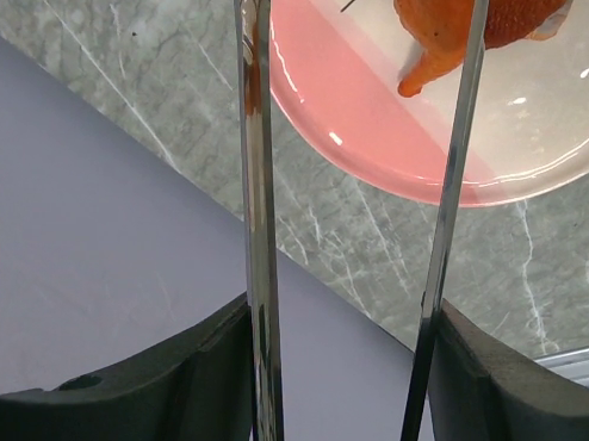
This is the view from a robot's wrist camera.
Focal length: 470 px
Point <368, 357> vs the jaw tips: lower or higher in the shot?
Point <368, 357> is lower in the shot.

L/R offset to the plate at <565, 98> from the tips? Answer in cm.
Around 10.7 cm to the right.

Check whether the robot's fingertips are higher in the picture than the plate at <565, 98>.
No.

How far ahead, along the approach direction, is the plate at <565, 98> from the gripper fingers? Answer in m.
That'd be 0.129 m.

